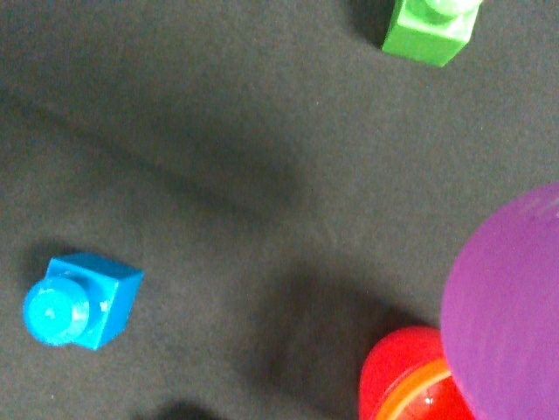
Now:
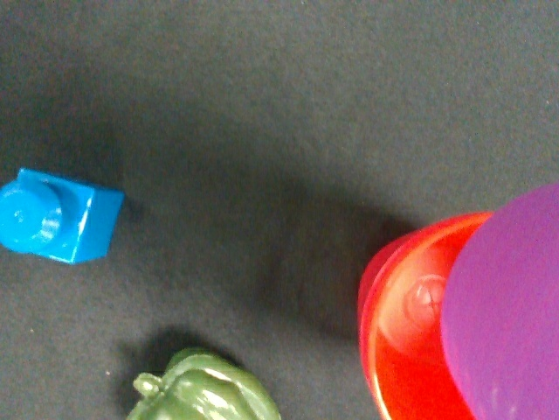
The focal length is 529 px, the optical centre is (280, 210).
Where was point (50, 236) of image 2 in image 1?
[79, 329]
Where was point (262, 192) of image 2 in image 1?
[273, 276]
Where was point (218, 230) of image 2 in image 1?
[230, 310]
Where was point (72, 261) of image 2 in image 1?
[96, 346]
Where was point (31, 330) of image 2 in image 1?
[52, 396]
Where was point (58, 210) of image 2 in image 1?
[85, 304]
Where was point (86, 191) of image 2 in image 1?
[110, 282]
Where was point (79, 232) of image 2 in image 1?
[104, 320]
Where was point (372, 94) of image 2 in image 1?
[379, 190]
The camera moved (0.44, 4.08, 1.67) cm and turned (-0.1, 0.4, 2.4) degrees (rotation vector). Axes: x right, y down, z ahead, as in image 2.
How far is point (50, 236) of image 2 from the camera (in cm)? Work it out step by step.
In image 1: (79, 329)
Lens distortion: small
Corrected for the turn = (79, 329) rotated by (0.1, -0.4, -2.4) degrees = (80, 337)
Parallax in y = 337 - 236 = 101 px
Pixels from centre = 337 - 210 = 127 px
Depth = (focal length · move down - pixels from centre · move ahead) / parallax = (529 · 4.08 - 127 · 1.67) / 101 = (2158.32 - 212.09) / 101 = 1946.23 / 101 = 19.3 cm
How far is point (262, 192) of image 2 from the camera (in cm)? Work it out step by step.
In image 1: (273, 276)
Lens distortion: small
Corrected for the turn = (273, 276) rotated by (0.1, -0.4, -2.4) degrees = (272, 275)
Parallax in y = 275 - 192 = 83 px
Pixels from centre = 275 - 210 = 65 px
Depth = (focal length · move down - pixels from centre · move ahead) / parallax = (529 · 4.08 - 65 · 1.67) / 83 = (2158.32 - 108.55) / 83 = 2049.77 / 83 = 24.7 cm
